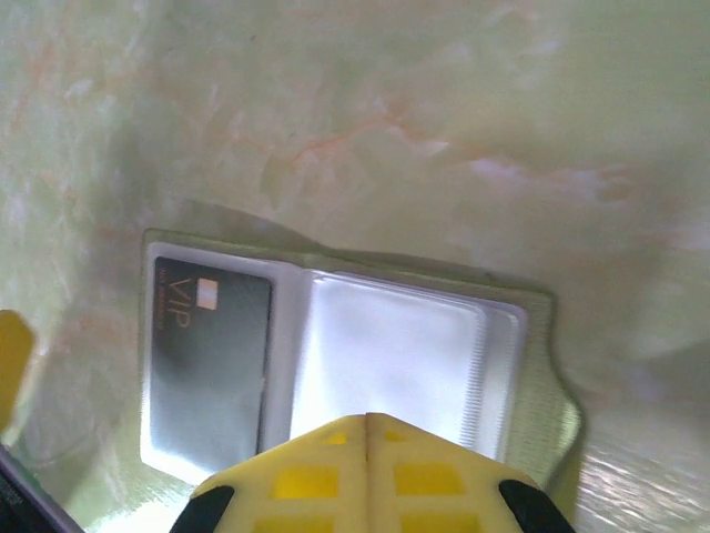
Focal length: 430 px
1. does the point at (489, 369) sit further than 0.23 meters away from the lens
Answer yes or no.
no
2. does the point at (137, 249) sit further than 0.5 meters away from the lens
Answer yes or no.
no
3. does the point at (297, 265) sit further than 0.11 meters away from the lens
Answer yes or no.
yes
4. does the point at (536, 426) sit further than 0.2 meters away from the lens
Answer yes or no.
no
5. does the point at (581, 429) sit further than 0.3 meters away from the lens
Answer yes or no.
no
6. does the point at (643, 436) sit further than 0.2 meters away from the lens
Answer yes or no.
no
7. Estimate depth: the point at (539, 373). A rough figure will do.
0.12 meters
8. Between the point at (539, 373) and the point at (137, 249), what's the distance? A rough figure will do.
0.19 meters
